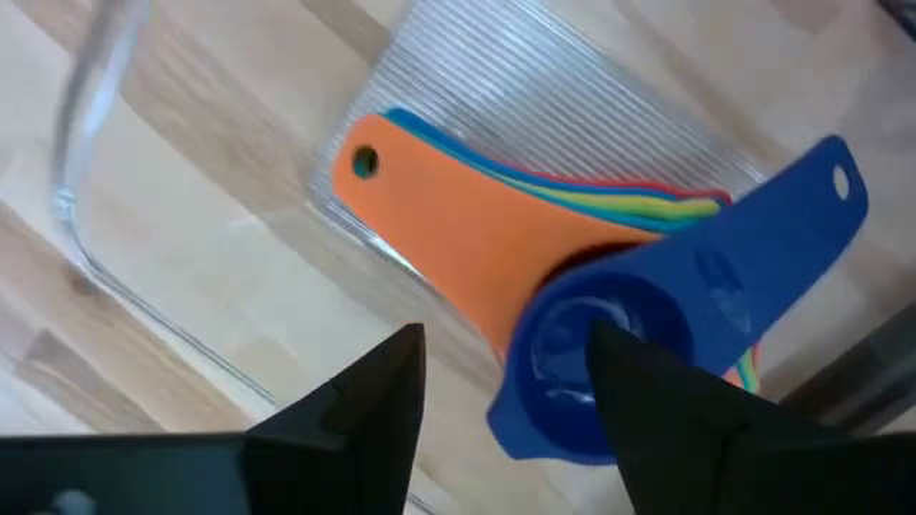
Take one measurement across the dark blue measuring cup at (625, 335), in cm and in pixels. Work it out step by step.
Real size ≈ 13.0 cm
Edges: (497, 438), (852, 156)
Apparent size = √((852 − 497)² + (438 − 156)²) = 453 px
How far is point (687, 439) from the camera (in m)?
0.066
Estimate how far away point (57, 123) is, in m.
0.223
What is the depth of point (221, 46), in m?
0.204
